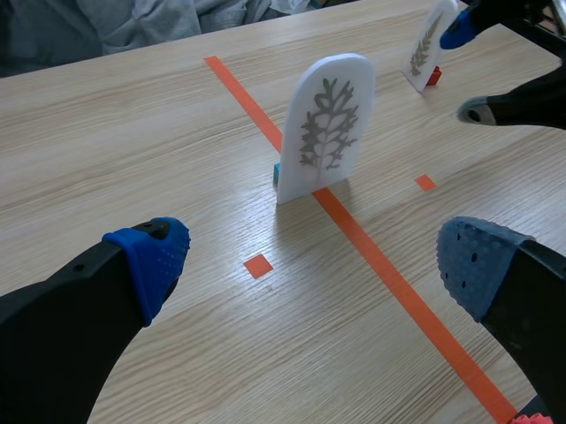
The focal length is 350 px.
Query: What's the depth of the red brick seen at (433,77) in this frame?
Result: 47.8 cm
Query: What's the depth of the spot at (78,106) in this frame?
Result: 41.8 cm
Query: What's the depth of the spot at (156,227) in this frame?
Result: 9.9 cm
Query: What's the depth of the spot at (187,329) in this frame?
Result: 28.6 cm
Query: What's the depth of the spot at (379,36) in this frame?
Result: 54.8 cm
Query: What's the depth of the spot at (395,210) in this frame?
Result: 36.5 cm
